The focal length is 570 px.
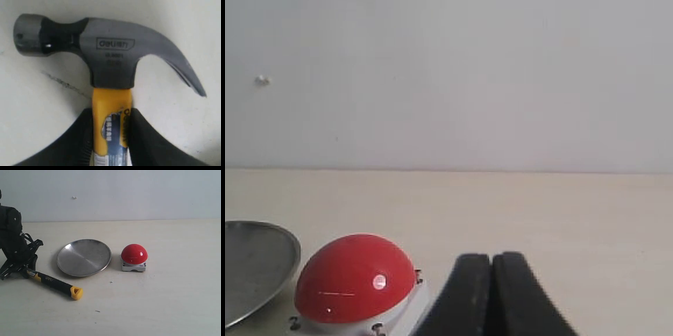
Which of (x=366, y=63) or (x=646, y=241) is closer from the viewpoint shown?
(x=646, y=241)

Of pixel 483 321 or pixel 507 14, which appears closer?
pixel 483 321

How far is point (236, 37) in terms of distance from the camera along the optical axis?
73.6 centimetres

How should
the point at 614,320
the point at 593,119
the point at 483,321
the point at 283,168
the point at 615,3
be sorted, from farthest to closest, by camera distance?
1. the point at 283,168
2. the point at 593,119
3. the point at 615,3
4. the point at 614,320
5. the point at 483,321

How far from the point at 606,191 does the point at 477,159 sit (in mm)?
170

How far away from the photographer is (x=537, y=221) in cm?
60.3

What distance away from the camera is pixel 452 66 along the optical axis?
685 mm

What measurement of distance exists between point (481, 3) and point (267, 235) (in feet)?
1.11

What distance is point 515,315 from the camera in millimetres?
91

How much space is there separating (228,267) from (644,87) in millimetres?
476

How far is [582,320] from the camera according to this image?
45.4 centimetres

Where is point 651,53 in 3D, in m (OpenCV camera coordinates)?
(0.226, -0.127, 0.623)

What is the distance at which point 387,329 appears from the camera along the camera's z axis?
424 mm

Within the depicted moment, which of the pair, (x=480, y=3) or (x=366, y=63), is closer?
(x=480, y=3)

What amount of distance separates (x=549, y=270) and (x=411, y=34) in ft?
1.07

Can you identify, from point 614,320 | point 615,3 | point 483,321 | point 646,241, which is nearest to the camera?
point 483,321

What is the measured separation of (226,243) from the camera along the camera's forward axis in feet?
1.98

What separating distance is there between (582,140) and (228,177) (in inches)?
18.51

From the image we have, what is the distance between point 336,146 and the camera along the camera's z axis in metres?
0.77

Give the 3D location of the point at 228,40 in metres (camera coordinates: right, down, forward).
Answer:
(-0.278, -0.163, 0.741)

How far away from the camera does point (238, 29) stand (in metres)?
0.73

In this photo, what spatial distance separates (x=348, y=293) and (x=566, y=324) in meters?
0.36

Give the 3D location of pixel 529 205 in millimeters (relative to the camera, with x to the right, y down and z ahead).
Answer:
(90, 42, 640)
